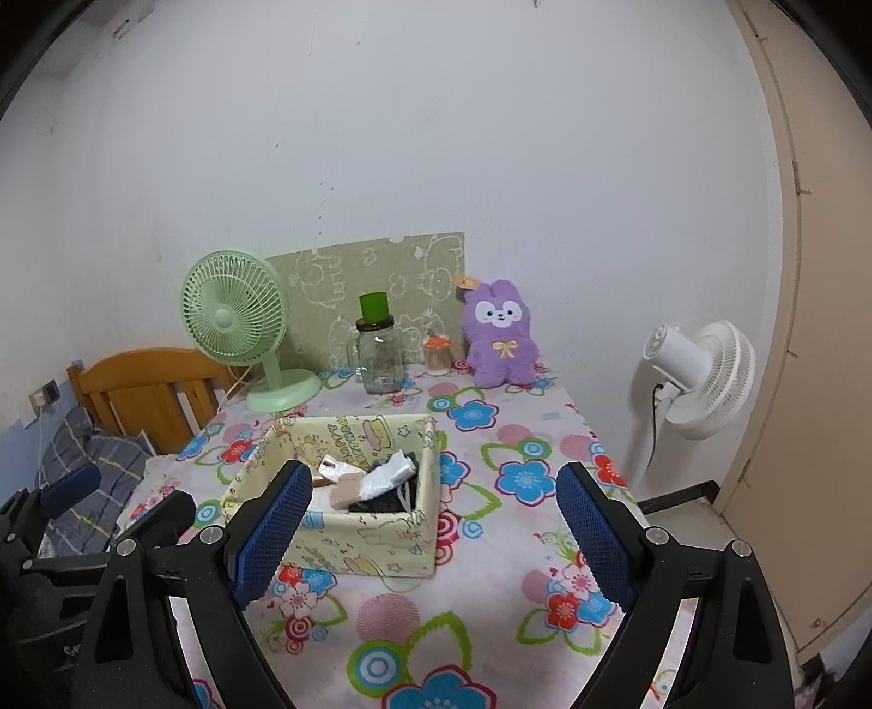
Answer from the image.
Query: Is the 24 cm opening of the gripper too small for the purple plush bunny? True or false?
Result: False.
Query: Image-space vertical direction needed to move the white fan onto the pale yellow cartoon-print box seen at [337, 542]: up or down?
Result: Down.
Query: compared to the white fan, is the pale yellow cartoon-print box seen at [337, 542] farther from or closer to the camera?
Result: Closer.
